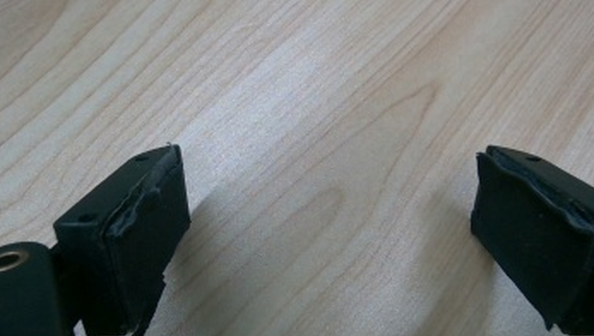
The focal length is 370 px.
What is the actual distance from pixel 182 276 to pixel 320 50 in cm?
8.3

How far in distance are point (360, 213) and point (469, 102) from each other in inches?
2.06

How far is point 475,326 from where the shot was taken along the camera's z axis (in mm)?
88

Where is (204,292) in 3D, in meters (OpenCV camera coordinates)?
(-0.023, 0.031, 0.093)

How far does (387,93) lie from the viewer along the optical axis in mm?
118

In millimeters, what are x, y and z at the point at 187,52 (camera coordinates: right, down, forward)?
(-37, -39, 127)

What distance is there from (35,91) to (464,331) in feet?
0.472

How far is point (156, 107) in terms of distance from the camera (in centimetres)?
11.7

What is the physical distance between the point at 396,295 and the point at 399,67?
0.238 feet

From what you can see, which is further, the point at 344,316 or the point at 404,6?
the point at 404,6

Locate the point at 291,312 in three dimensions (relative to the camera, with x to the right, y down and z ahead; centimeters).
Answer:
(-0.1, 3.5, 9.0)

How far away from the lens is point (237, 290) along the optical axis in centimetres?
9.3

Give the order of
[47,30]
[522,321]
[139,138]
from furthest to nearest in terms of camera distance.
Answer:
1. [47,30]
2. [139,138]
3. [522,321]

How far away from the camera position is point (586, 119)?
11.3cm

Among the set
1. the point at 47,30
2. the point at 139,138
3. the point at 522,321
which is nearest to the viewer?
the point at 522,321

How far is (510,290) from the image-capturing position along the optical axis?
91 mm

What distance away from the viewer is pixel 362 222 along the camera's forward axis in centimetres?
10.0

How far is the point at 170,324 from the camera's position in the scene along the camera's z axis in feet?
0.293

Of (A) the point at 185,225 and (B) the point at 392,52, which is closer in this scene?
(A) the point at 185,225

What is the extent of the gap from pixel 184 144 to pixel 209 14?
5.3cm

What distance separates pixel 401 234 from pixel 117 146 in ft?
0.281

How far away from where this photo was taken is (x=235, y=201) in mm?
103
